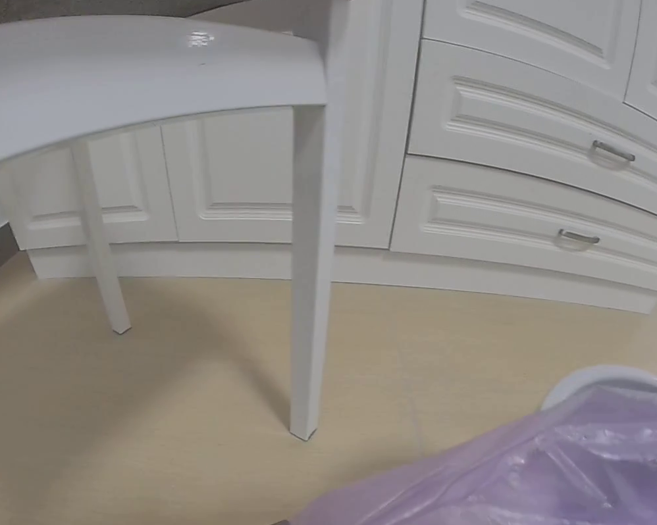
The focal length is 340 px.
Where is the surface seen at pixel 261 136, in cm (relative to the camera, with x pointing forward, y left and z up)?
(55.4, 10.4, 20.8)

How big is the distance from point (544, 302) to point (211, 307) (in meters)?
0.723

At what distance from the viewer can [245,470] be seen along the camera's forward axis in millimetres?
322

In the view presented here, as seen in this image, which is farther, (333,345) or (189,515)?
(333,345)

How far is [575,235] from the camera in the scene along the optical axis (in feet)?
2.103

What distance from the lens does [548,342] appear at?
59.4 centimetres

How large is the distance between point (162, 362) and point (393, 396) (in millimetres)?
347

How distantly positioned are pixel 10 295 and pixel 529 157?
3.630 feet

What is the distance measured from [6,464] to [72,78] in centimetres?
48.4

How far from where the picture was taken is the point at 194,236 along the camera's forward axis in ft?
2.062

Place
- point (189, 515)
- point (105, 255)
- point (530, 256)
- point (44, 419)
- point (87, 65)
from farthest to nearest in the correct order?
point (530, 256), point (105, 255), point (44, 419), point (189, 515), point (87, 65)

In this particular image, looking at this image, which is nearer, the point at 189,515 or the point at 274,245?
the point at 189,515

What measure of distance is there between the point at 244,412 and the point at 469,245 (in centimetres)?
51.9

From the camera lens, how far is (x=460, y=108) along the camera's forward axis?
54.0 cm

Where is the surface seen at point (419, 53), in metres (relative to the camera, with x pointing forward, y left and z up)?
(0.506, -0.141, 0.327)

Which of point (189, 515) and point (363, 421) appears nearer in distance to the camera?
point (189, 515)

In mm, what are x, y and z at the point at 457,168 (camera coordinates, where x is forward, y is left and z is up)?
(589, -221, 169)

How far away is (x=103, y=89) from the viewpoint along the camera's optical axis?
0.088 metres

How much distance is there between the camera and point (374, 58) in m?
0.506

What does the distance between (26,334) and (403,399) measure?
68.1 cm

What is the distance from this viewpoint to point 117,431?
1.125ft

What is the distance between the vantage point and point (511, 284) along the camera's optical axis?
2.341 feet

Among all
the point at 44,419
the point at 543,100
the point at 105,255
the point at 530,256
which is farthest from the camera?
the point at 530,256
